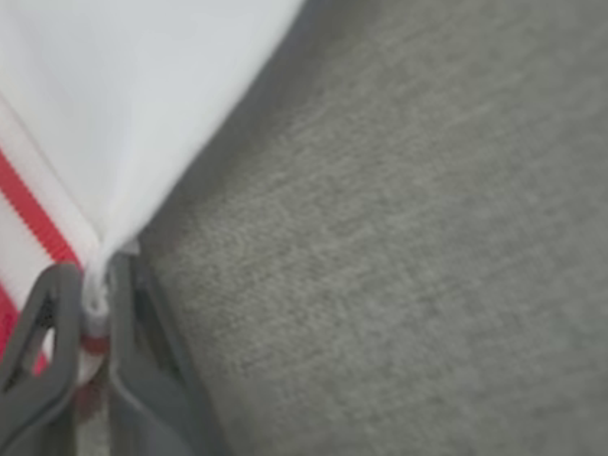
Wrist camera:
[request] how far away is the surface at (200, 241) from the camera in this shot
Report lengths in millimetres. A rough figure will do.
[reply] 98
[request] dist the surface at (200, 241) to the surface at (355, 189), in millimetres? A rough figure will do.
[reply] 22
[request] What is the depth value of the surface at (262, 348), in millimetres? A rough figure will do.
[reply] 90
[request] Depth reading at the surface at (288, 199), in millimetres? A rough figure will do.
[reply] 94
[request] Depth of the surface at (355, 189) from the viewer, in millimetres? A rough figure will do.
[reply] 91
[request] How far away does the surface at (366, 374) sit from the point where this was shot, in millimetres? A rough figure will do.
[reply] 84
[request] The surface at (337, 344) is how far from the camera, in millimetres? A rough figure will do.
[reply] 87
